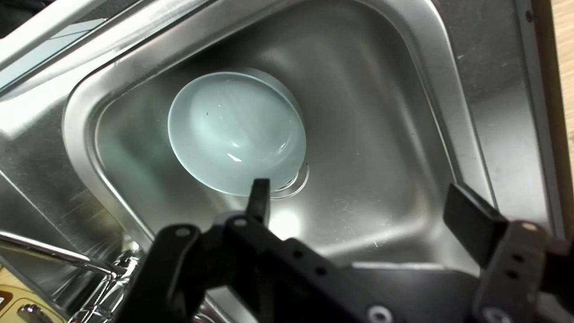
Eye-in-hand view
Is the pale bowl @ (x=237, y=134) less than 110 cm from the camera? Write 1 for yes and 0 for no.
1
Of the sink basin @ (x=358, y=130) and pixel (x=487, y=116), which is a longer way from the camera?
The sink basin @ (x=358, y=130).
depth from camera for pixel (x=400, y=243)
52.7 cm.
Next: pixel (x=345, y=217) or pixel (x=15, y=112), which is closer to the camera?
Pixel (x=15, y=112).
